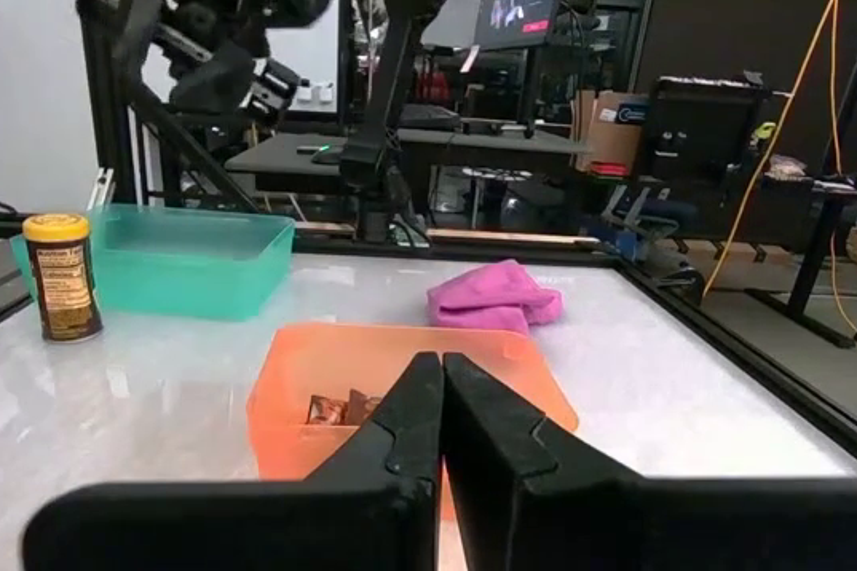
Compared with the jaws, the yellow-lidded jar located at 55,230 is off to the left.
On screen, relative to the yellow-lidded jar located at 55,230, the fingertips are lower.
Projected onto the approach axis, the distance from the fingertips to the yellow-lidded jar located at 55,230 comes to 12.0 in.
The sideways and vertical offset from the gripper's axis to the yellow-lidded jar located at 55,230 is 11.1 in left and 1.9 in down.
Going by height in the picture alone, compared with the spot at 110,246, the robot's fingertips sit lower.
